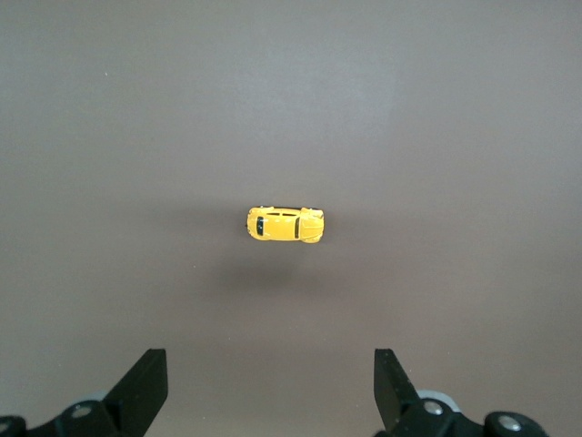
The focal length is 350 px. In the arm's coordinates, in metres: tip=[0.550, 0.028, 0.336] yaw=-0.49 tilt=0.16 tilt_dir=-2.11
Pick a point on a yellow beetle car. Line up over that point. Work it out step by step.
Yellow beetle car: at (275, 223)
Going straight down, the gripper lands at: (287, 214)
Gap right in the image ~ -0.015 m
Gap up in the image ~ -0.010 m
Image right, in the arm's axes = (cos(yaw), sin(yaw)) = (cos(-0.49), sin(-0.49)) = (0.882, -0.471)
Image up, in the arm's axes = (-sin(yaw), cos(yaw)) = (0.471, 0.882)
Move = gap right * image right + gap up * image up = -0.015 * (0.882, -0.471) + (-0.010) * (0.471, 0.882) = (-0.018, -0.002) m
Target = tip + move = (0.550, 0.028) + (-0.018, -0.002) = (0.532, 0.026) m
Distance to move = sqrt((-0.018)**2 + (-0.002)**2) = 0.018 m
Lined up to begin with (within 0.02 m)? 0.018 < 0.02, so yes
